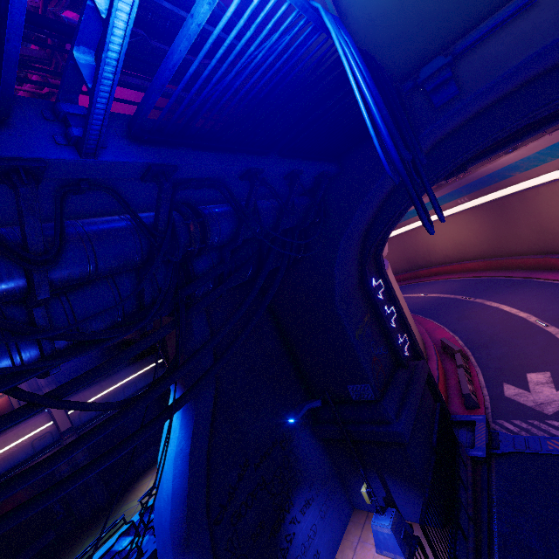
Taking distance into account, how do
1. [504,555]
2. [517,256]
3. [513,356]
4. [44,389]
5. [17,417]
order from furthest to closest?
[517,256], [513,356], [44,389], [504,555], [17,417]

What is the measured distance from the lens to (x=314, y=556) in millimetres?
9414

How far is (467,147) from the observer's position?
8516 millimetres

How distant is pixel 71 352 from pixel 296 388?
8907 millimetres

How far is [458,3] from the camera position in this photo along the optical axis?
5.48m

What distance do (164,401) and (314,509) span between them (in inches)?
361

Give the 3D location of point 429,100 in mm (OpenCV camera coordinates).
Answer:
(3584, -4274, 6688)

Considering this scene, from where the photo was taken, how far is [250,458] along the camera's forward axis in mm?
8859

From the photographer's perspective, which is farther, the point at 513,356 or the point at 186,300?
the point at 513,356

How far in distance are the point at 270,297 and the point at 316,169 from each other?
11.4 feet

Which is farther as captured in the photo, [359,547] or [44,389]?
[44,389]

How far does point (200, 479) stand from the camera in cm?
729

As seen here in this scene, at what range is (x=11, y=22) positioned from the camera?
1.84 m

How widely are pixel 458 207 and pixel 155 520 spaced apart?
39.6 m

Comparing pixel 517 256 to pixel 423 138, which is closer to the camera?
pixel 423 138

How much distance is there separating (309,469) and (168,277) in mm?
9995

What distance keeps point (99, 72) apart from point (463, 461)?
48.2 ft

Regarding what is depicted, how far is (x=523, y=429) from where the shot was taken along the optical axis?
11.8 m

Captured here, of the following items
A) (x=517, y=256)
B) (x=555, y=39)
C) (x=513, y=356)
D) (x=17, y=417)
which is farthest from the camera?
(x=517, y=256)

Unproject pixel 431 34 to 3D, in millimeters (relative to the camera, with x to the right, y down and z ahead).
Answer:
(3164, -5116, 5836)

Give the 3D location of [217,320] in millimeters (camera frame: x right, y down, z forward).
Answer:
(-2114, 1424, 9594)

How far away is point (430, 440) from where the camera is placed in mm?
10758

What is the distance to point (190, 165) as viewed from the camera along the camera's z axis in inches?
160
